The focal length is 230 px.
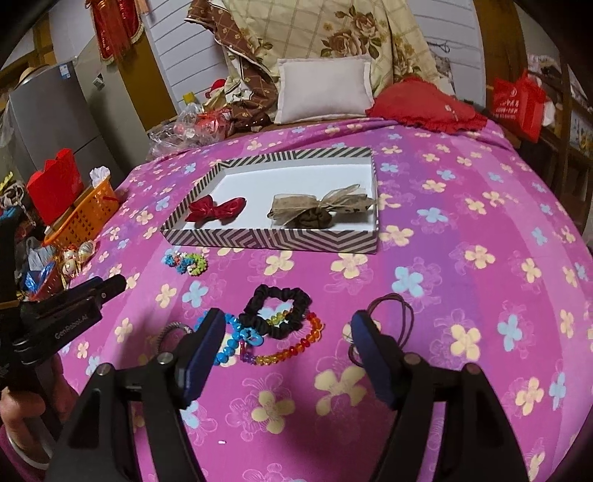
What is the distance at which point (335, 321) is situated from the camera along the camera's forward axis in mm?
206

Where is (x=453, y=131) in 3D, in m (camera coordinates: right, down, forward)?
(0.452, -0.329, 0.421)

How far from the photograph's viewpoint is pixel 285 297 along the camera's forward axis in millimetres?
233

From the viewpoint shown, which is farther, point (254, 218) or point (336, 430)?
point (254, 218)

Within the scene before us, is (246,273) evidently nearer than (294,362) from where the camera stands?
No

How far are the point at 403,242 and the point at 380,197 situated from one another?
9.8cm

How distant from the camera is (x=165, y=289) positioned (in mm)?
291

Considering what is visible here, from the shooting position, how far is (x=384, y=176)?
35.0cm

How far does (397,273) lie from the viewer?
222 millimetres

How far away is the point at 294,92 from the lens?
77.1cm

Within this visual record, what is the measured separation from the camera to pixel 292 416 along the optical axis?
153 millimetres

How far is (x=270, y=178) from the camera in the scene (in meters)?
0.422

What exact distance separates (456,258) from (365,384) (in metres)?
0.176

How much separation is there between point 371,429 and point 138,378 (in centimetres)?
16.7

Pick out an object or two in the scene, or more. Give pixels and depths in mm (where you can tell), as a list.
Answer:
- blue bead bracelet (234,343)
- striped box (271,239): 274 mm
- black scrunchie (280,310): 229 mm
- red bow (216,208): 359 mm
- rainbow bead bracelet (293,345)
- multicolour flower bracelet (186,262)

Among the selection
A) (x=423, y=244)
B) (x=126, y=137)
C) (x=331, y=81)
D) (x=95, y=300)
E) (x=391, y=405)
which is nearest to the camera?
(x=391, y=405)

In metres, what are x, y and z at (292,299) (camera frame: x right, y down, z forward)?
(0.007, 0.047, 0.233)

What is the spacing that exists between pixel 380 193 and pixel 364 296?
18.5 cm
